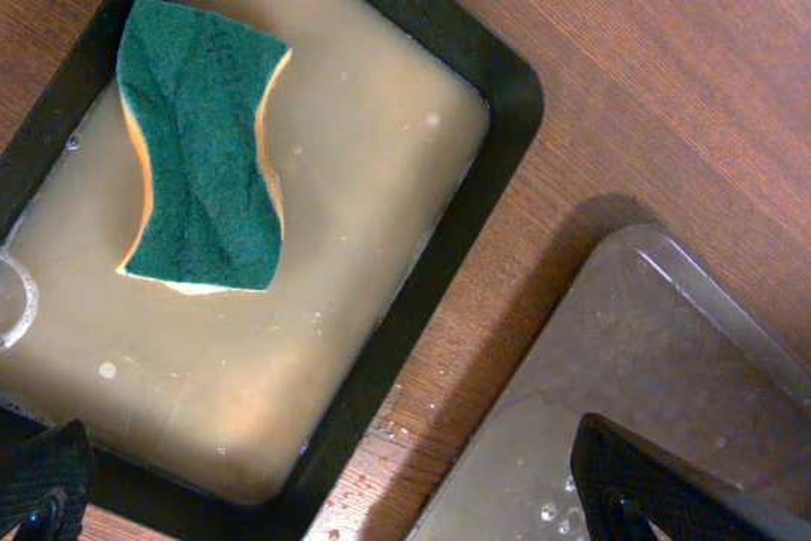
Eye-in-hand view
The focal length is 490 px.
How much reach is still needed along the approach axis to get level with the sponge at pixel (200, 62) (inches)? Approximately 5.8 in.
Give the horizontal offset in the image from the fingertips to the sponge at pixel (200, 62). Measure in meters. Roughly 0.055 m left.
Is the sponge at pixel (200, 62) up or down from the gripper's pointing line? Shift up.
